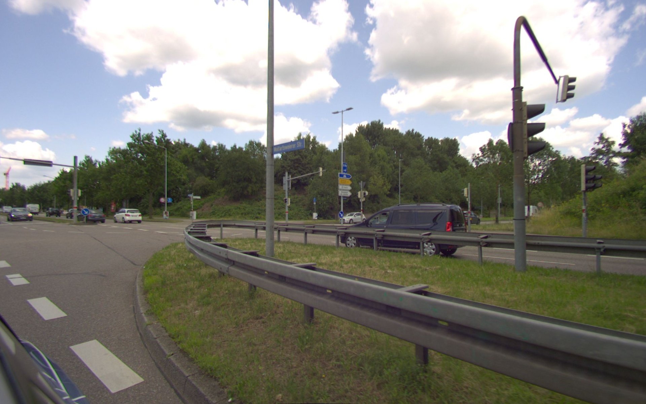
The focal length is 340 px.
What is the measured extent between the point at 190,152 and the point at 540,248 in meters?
66.2

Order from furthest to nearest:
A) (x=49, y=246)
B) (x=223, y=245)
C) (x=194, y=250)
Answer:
(x=49, y=246)
(x=223, y=245)
(x=194, y=250)

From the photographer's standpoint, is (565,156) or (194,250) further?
(565,156)

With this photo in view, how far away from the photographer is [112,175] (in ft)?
177

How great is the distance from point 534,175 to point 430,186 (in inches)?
876

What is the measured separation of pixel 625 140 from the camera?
40.3 m

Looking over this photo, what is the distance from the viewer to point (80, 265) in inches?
354

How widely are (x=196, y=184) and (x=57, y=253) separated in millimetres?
50338

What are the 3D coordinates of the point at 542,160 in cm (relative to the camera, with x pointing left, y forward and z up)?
(-2432, 3637, 428)

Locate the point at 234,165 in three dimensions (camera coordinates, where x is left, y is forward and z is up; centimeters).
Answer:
(1340, 5392, 559)

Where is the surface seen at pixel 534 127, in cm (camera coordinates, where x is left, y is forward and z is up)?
(-430, 668, 141)

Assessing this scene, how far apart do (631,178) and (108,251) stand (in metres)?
30.0

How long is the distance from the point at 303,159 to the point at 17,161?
133ft

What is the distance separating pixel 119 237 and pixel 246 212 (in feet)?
109

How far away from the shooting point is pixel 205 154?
64517mm

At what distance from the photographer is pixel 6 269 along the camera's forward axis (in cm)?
843

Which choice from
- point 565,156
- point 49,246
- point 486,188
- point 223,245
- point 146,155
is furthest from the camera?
point 486,188

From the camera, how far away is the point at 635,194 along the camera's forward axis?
65.3 feet

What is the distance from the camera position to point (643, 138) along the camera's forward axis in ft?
120

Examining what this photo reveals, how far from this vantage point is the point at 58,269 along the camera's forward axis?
834cm

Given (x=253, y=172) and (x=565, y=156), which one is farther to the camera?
(x=253, y=172)

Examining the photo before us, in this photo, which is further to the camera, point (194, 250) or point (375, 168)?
point (375, 168)

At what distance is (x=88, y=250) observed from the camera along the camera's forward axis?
12288 millimetres
